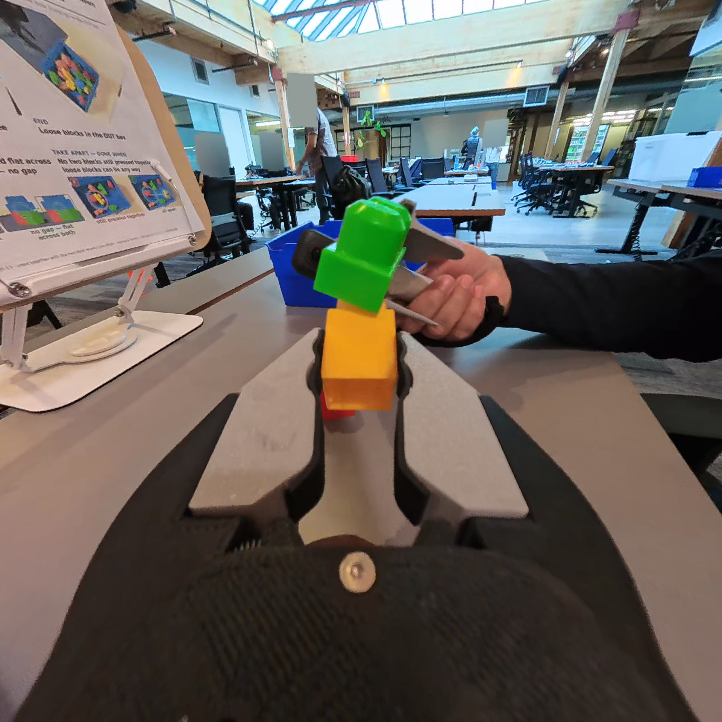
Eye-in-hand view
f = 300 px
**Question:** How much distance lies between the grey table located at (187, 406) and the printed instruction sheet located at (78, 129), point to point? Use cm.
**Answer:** Around 28.7cm, point to point.

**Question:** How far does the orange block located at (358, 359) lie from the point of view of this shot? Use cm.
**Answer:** 12.5cm.

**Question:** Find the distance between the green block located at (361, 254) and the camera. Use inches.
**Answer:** 5.0in from the camera.

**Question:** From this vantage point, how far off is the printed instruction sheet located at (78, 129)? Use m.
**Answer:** 0.291m.

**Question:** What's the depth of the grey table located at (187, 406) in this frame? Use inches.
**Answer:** Approximately 11.8in.

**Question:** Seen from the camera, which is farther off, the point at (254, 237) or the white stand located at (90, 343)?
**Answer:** The more distant is the point at (254, 237).

